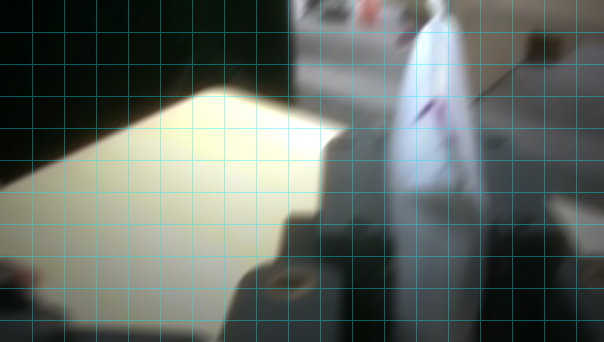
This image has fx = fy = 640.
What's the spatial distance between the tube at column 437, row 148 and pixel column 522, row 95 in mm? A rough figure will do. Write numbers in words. Two thousand sixty-three millimetres
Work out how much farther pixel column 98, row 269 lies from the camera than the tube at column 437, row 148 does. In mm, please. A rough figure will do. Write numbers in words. Three hundred seventy-seven millimetres
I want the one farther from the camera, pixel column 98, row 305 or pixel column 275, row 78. Pixel column 275, row 78
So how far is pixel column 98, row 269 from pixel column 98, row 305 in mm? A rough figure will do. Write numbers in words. Thirty-six millimetres
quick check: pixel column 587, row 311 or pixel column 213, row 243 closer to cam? Pixel column 587, row 311
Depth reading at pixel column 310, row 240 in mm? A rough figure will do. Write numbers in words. Eighty-three millimetres
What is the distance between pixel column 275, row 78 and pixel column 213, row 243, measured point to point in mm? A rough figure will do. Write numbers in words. One thousand one hundred sixty-one millimetres
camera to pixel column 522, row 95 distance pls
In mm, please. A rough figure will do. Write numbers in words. Two thousand nine millimetres
